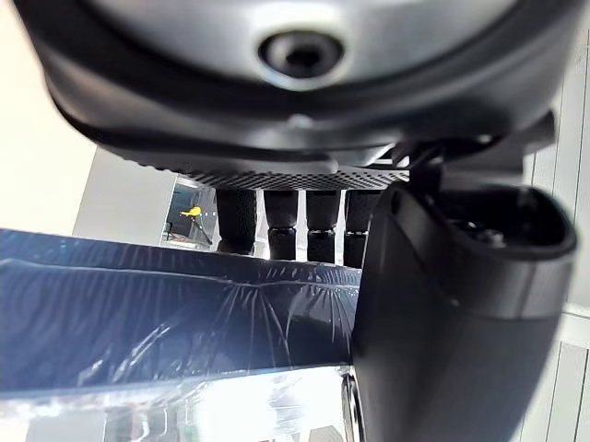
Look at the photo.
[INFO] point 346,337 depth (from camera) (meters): 0.092
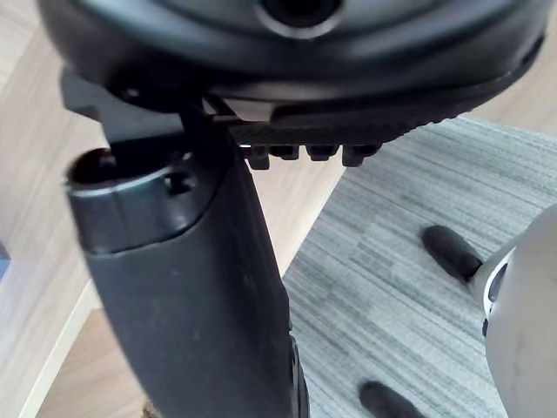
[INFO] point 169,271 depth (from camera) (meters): 0.049
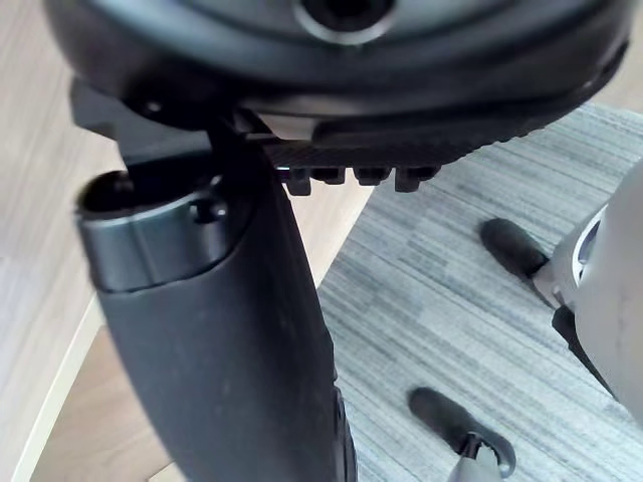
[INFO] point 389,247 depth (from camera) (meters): 0.668
